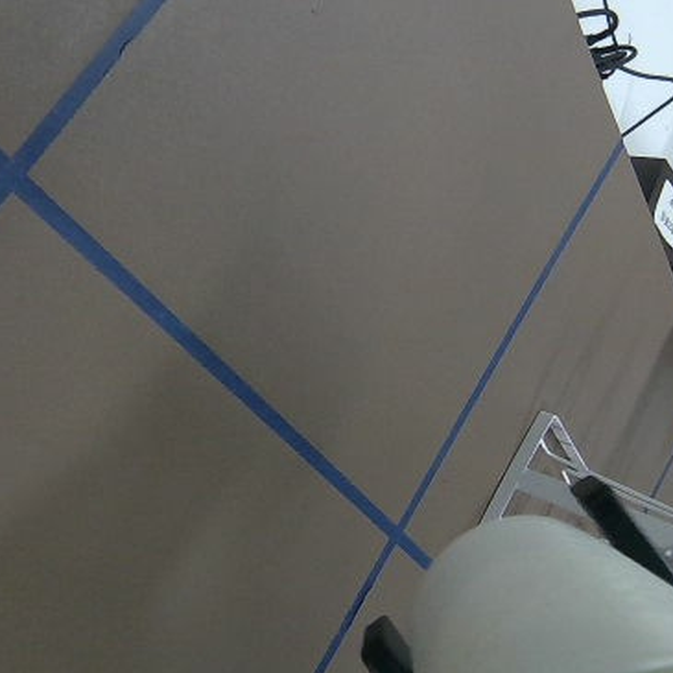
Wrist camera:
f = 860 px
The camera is 363 millimeters above the work surface.
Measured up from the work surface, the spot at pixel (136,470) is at 0 millimeters.
